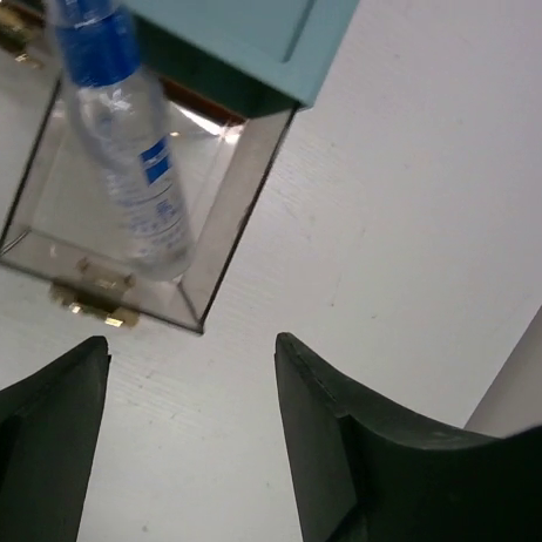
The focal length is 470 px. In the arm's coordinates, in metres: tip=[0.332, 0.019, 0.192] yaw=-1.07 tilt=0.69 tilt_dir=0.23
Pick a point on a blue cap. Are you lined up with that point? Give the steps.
Blue cap: pixel (100, 52)
Where the gripper would land if it went straight down: (145, 263)
Error right in the picture ≈ -0.024 m
Error up in the picture ≈ 0.088 m
Picture right, in the arm's axes = (cos(yaw), sin(yaw)) = (cos(-1.07), sin(-1.07)) = (0.480, -0.877)
Picture up, in the arm's axes = (-sin(yaw), cos(yaw)) = (0.877, 0.480)
Move = error right · picture right + error up · picture up = -0.024 · (0.480, -0.877) + 0.088 · (0.877, 0.480) = (0.066, 0.063) m
Target = tip + move = (0.332, 0.019) + (0.066, 0.063) = (0.398, 0.082) m
Length of the move = √(0.066² + 0.063²) = 0.091 m
Lined up (within 0.02 m)? 0.091 ≥ 0.02, so no
